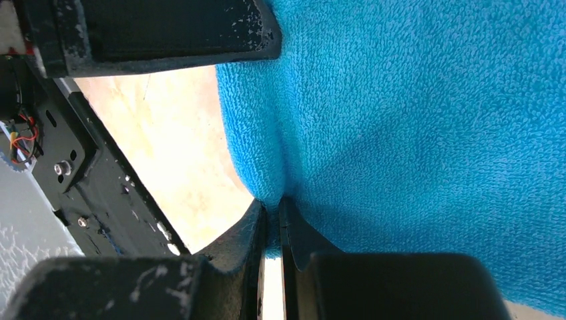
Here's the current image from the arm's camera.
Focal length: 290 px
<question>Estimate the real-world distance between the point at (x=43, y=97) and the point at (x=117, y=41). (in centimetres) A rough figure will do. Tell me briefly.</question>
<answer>Around 21 centimetres, point to point.</answer>
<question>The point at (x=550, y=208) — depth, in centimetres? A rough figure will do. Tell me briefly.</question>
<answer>Roughly 10 centimetres from the viewpoint.</answer>
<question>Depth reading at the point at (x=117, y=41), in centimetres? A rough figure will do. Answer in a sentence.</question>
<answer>The depth is 8 centimetres.</answer>
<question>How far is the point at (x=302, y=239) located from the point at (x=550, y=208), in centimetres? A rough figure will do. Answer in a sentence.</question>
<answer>I'd say 9 centimetres.</answer>
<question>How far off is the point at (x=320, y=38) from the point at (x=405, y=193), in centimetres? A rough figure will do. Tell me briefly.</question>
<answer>~7 centimetres</answer>
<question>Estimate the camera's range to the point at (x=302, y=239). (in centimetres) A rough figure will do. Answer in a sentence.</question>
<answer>The camera is 9 centimetres from the point at (x=302, y=239).</answer>
